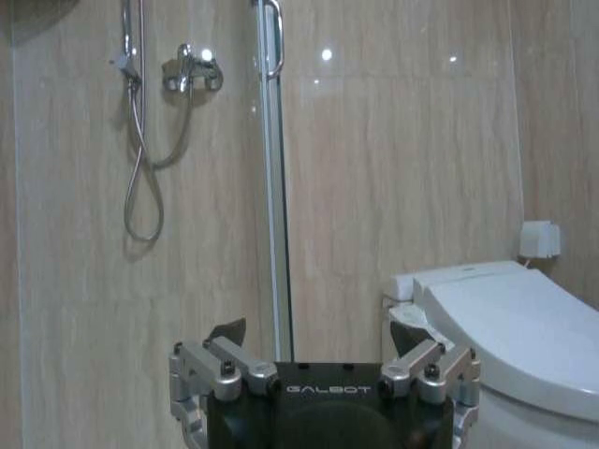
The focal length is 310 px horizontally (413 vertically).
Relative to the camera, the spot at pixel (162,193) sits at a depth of 42 in.
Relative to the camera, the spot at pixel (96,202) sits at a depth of 40 in.
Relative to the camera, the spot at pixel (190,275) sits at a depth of 42 in.
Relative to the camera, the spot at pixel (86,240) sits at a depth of 40 in.
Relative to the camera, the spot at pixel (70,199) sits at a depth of 40 in.
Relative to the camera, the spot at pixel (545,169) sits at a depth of 49 in.
